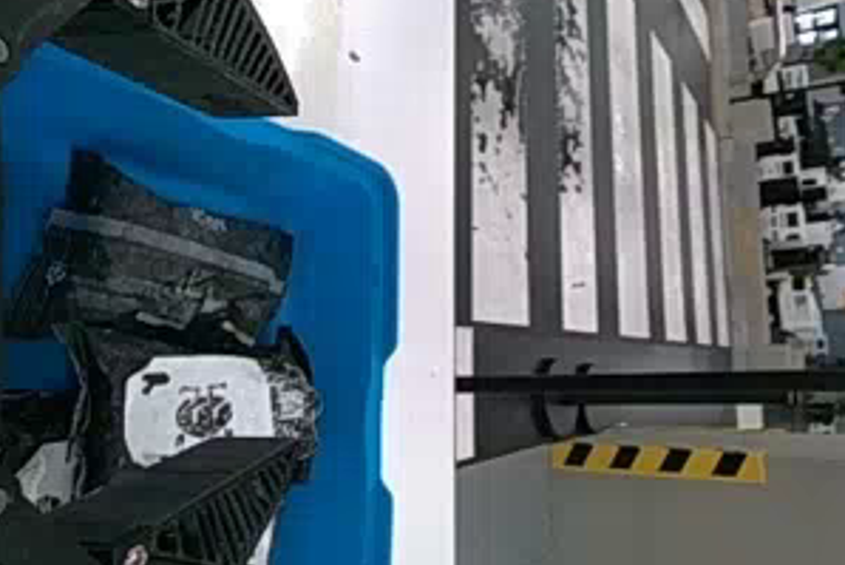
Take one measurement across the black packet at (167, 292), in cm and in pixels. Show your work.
Physical span ≈ 11.5 cm
Endpoints: (42, 240), (262, 331)
Apparent span = √((262 − 42)² + (331 − 240)²) = 238 px
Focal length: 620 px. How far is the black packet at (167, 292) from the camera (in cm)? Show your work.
Depth = focal length × physical span ÷ apparent span = 620 × 11.5 ÷ 238 = 30.0 cm
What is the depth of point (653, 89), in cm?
443.3
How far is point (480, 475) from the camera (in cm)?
197.6
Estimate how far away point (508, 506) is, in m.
2.12
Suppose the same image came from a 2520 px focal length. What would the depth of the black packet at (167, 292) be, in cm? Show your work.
Depth = focal length × physical span ÷ apparent span = 2520 × 11.5 ÷ 238 = 121.8 cm
